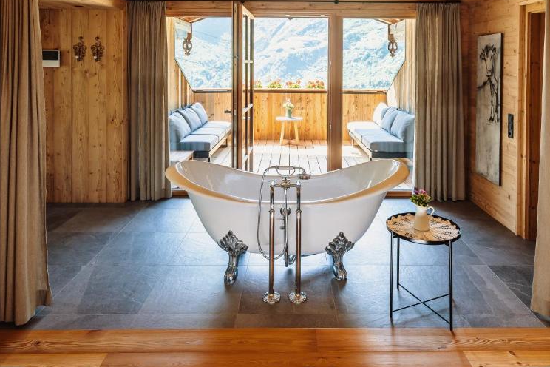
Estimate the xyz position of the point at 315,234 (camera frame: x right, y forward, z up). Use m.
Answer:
(0.28, 3.69, -0.35)

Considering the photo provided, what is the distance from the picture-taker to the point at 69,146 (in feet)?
19.8

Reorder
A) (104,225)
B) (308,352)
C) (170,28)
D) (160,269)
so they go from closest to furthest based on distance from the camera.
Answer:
(308,352), (160,269), (104,225), (170,28)

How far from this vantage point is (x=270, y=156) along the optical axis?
8589mm

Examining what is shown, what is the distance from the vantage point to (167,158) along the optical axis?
6164mm

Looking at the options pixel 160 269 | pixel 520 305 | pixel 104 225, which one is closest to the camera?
pixel 520 305

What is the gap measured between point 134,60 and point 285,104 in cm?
348

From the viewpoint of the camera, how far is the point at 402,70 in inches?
252

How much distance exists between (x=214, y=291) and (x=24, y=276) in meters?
1.17

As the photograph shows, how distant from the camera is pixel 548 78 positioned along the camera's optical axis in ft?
9.61

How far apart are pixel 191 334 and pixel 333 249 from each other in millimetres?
1219

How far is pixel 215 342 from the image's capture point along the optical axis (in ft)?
9.62

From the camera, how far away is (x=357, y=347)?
2.85 m

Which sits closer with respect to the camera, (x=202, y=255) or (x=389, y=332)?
(x=389, y=332)

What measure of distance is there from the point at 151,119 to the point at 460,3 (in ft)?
12.4

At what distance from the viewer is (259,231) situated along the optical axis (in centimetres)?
363

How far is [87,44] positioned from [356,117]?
3.25 metres

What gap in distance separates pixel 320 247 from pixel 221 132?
11.1 ft

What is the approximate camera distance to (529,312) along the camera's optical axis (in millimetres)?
3235

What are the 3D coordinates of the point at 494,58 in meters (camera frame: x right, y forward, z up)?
(2.21, 5.21, 1.26)

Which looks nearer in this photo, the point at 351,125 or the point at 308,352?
the point at 308,352

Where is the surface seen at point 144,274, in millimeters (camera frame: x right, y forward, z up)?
(-959, 3953, -664)

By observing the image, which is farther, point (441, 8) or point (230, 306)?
point (441, 8)
